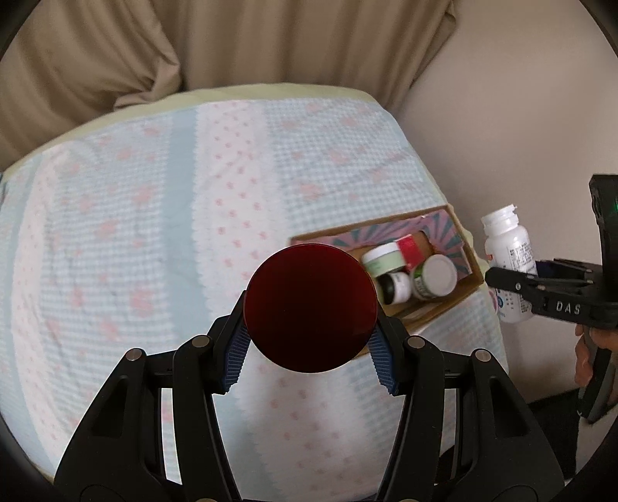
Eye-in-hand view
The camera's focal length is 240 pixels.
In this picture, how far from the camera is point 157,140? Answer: 47.9 cm
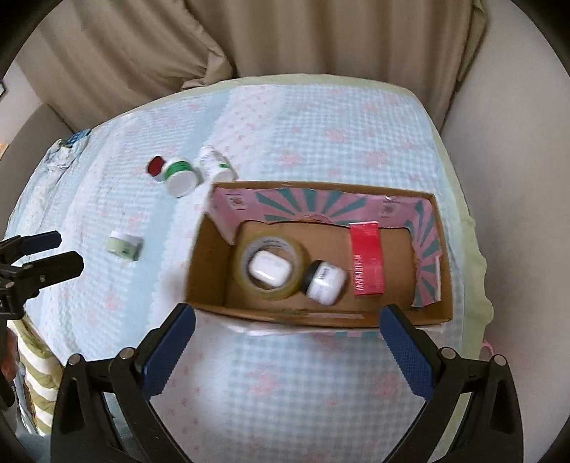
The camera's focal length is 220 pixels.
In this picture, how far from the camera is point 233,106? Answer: 55.3 cm
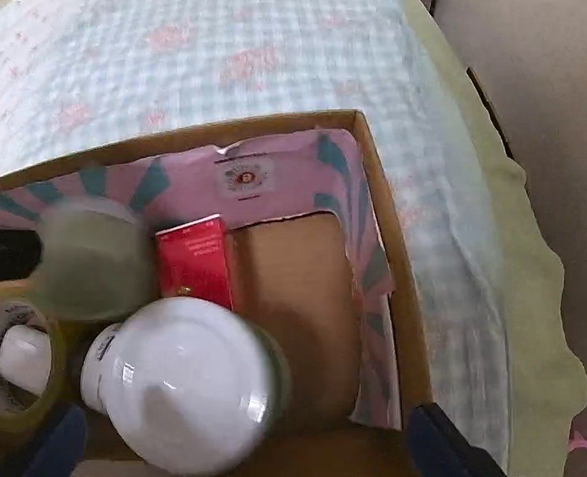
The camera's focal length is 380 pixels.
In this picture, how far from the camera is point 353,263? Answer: 23.2 cm
